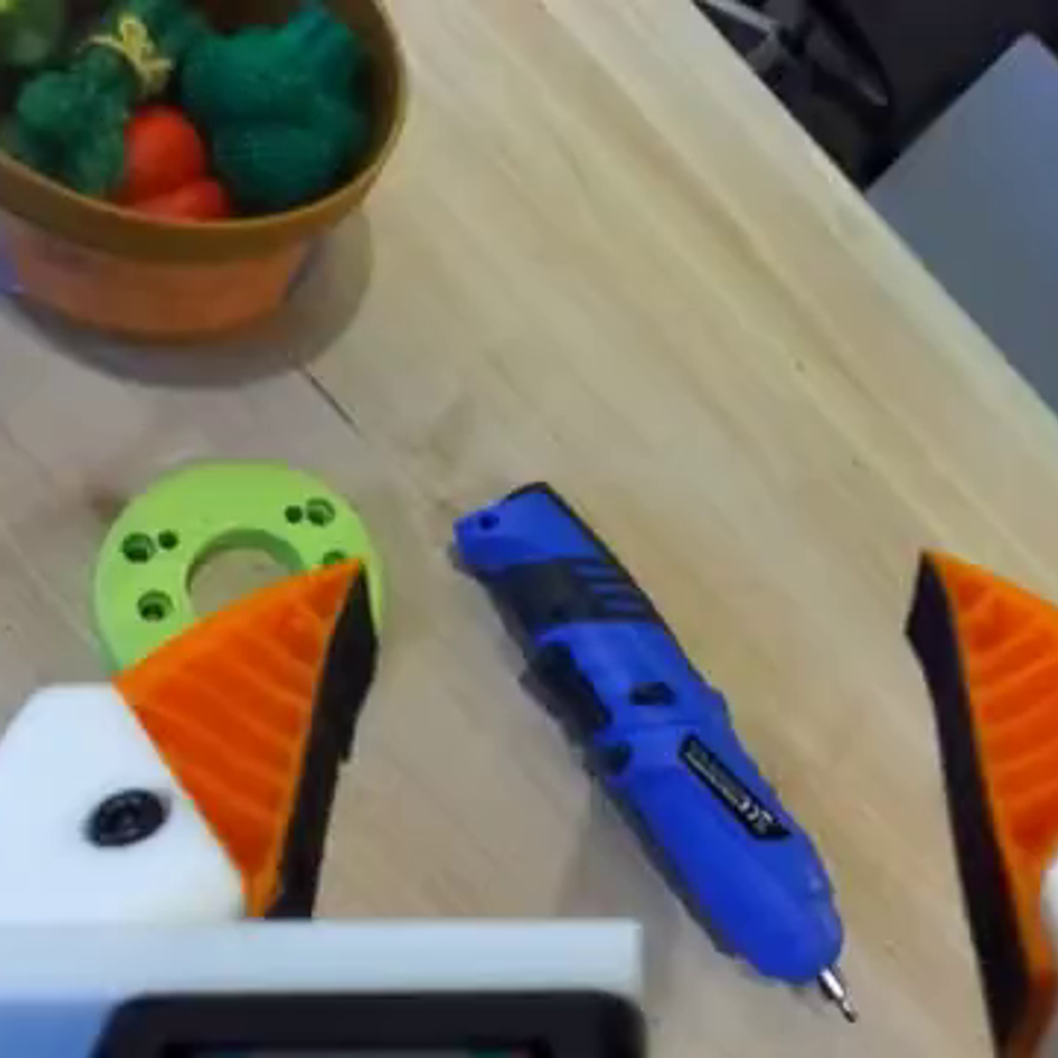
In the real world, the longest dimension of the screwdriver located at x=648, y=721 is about 7.9 in.
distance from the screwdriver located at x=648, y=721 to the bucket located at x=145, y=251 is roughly 8.5 in
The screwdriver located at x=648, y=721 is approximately 2.1 in in width.
